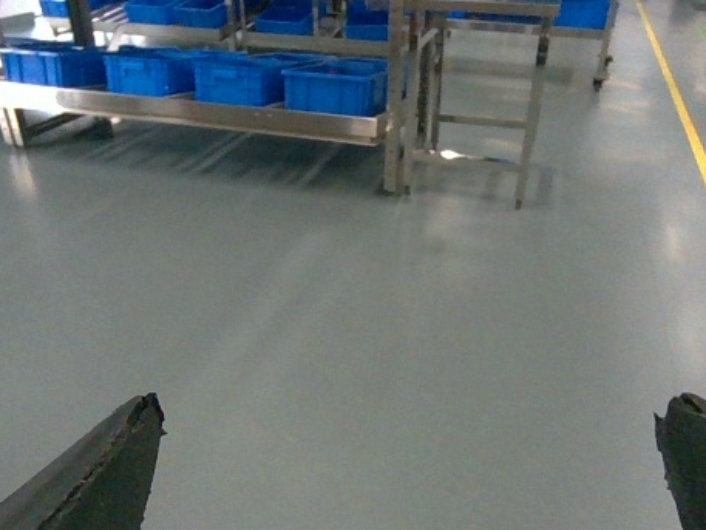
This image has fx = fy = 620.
So is pixel (142, 107) further from the camera than 6 ft, would you say?
yes
Which of pixel (680, 506) and pixel (339, 125) is at the front, depth-wise?
pixel (680, 506)
What is the depth value of pixel (128, 470)?
0.3 ft
What's the camera's distance to pixel (263, 110)?
8.0 ft
What's the distance to pixel (277, 110) from the camera position?
8.0 ft
